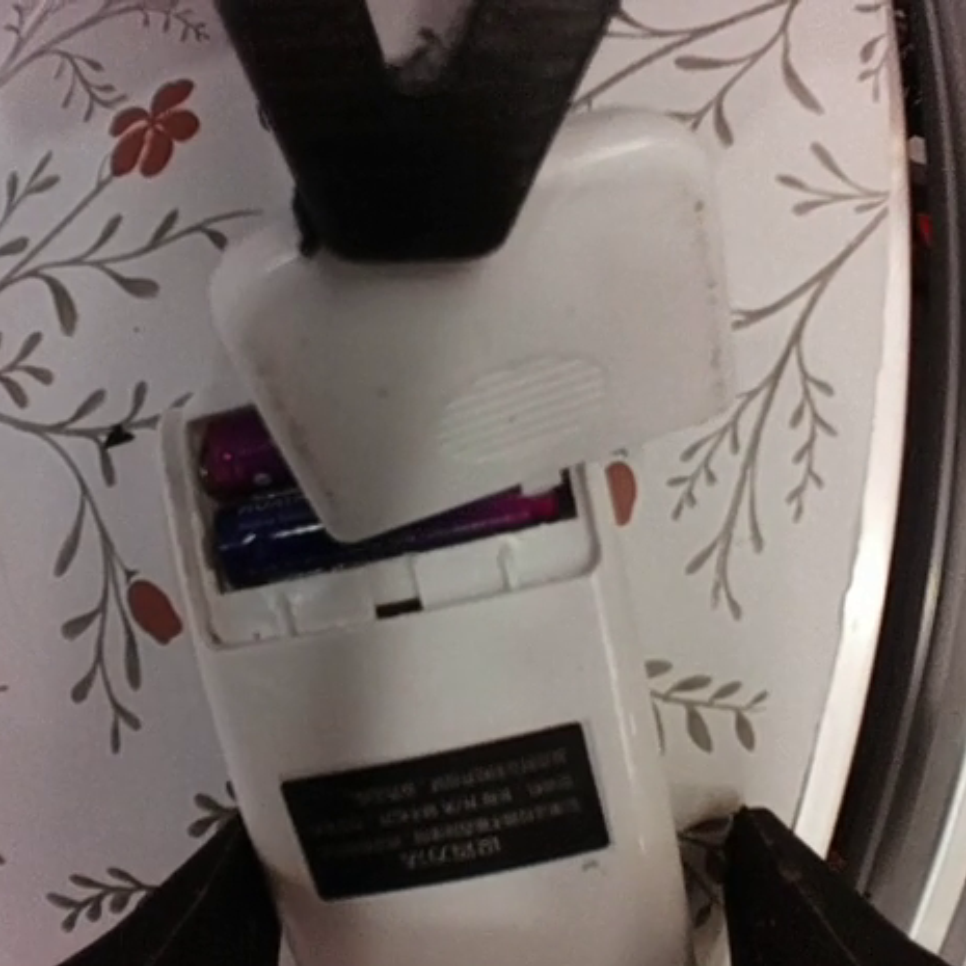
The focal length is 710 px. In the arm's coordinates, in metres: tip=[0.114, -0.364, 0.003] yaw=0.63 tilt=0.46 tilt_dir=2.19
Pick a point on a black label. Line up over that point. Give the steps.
Black label: pixel (501, 805)
Spot straight below the gripper: (505, 847)
Error right in the picture ≈ 0.001 m
Error up in the picture ≈ 0.014 m
Picture right, in the arm's axes = (cos(yaw), sin(yaw)) = (cos(0.63), sin(0.63)) = (0.808, 0.589)
Picture up, in the arm's axes = (-sin(yaw), cos(yaw)) = (-0.589, 0.808)
Move = error right × picture right + error up × picture up = 0.001 × (0.808, 0.589) + 0.014 × (-0.589, 0.808) = (-0.007, 0.012) m
New position = tip + move = (0.114, -0.364) + (-0.007, 0.012) = (0.107, -0.352) m
Length of the move = √((-0.007)² + 0.012²) = 0.014 m
Lined up before the move (within 0.02 m)? 0.014 < 0.02, so yes
